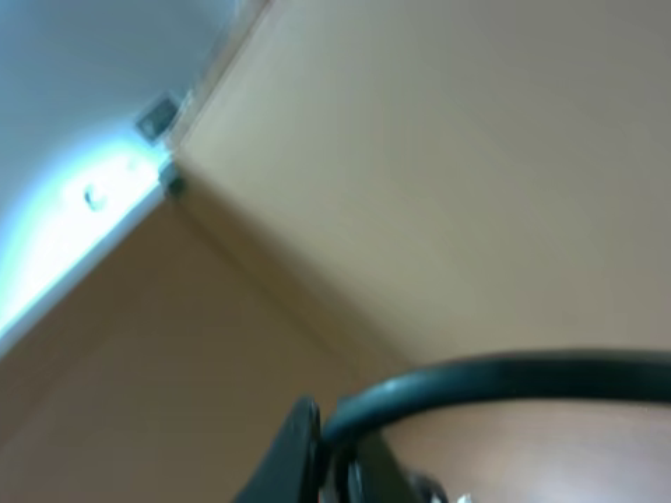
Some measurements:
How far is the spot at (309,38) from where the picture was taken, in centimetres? 53.5 centimetres
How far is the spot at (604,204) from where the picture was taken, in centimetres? 47.5 centimetres
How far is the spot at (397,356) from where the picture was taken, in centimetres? 112.5 centimetres
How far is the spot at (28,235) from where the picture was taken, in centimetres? 166.8 centimetres
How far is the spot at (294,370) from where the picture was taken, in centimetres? 101.6 centimetres
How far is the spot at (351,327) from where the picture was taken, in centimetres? 108.7 centimetres
